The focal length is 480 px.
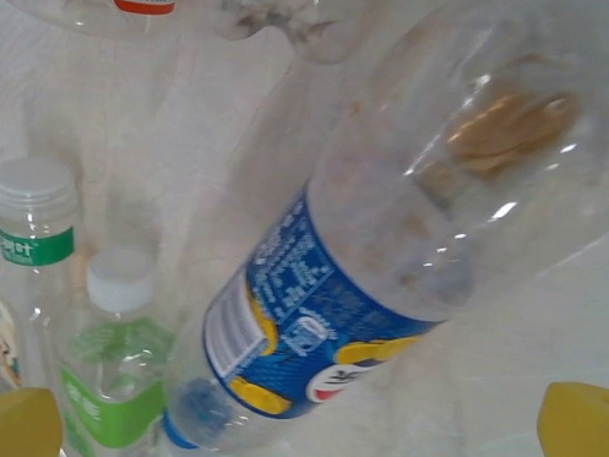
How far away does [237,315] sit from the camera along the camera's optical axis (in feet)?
0.499

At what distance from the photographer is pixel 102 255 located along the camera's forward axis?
23.5 cm

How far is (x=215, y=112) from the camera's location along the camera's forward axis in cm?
20.2

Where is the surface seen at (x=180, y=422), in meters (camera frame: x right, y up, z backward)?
(-0.054, -0.084, -0.207)

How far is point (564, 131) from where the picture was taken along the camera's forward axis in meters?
0.091

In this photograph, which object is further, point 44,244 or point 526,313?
point 44,244

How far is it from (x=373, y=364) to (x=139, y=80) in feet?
0.547

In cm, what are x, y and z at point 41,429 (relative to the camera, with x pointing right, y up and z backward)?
(-4.9, -3.7, -8.8)

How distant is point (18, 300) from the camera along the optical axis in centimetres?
26.3

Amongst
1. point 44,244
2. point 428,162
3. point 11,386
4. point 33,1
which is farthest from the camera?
point 11,386

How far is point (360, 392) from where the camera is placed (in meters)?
0.215

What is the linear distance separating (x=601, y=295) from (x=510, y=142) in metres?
0.080

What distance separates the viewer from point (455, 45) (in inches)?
3.80

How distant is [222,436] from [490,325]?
0.366ft

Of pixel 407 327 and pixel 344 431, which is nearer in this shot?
pixel 407 327

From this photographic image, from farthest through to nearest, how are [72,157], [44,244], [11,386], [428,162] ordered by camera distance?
[11,386]
[72,157]
[44,244]
[428,162]

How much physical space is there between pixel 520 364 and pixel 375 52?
116mm

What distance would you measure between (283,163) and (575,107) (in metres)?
0.119

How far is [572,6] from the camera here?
0.124 meters

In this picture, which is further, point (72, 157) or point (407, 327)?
point (72, 157)

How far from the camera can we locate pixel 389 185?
109 mm

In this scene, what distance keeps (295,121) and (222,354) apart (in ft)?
0.291

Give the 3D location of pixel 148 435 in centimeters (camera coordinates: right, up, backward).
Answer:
(-9.0, -11.9, -27.3)
